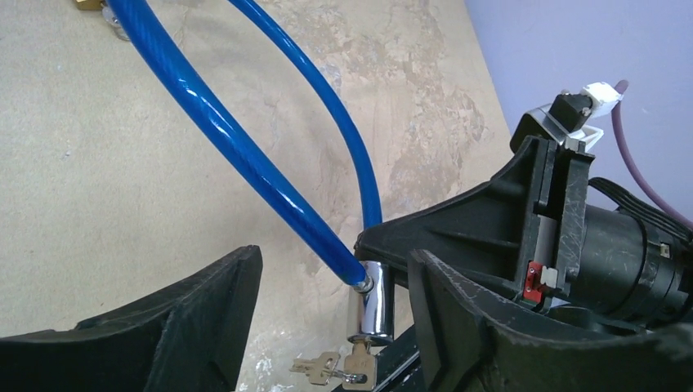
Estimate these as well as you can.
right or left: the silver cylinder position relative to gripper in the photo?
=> right
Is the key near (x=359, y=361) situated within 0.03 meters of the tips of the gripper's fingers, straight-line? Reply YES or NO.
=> NO
